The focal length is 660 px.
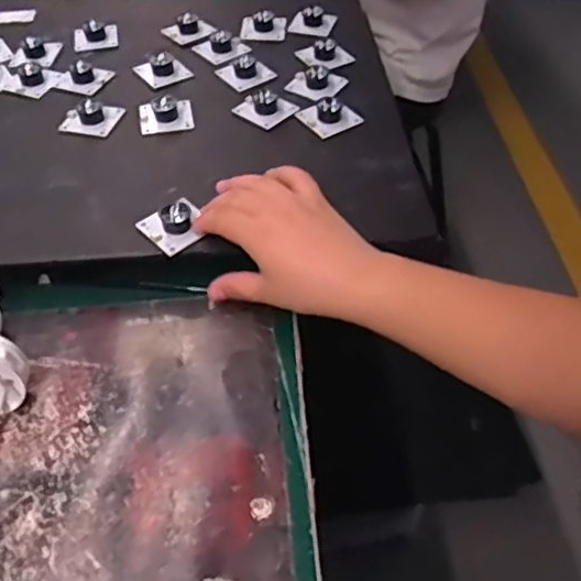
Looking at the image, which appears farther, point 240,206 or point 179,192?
point 179,192

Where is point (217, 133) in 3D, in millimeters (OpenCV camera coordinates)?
(-63, -134, 568)

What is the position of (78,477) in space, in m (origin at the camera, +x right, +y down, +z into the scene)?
(-0.125, 0.110, 0.393)

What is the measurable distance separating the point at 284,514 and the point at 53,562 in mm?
128

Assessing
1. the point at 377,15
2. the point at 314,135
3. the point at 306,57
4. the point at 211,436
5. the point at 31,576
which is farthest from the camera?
the point at 377,15

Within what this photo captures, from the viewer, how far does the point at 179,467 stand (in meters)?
0.395

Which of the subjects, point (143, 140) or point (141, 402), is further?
point (143, 140)

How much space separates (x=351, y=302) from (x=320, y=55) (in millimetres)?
315

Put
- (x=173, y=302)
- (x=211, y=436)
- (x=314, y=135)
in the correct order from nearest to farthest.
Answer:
1. (x=211, y=436)
2. (x=173, y=302)
3. (x=314, y=135)

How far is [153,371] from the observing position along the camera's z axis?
44.3 centimetres

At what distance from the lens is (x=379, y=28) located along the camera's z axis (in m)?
1.022

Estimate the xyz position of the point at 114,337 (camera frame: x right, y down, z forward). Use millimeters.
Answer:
(-122, 33, 462)

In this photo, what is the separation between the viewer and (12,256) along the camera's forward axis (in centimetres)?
47.0

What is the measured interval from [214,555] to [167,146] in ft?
1.099

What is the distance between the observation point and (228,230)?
1.458 ft

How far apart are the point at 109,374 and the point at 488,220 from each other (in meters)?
1.558

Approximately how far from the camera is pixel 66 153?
1.774 ft

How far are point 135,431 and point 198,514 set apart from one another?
0.225 feet

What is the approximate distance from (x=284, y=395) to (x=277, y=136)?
23.9 cm

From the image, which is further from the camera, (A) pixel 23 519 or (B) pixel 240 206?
(B) pixel 240 206

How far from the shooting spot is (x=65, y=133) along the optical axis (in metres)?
0.561

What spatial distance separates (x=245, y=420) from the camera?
41.8cm

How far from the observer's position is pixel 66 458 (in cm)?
40.1
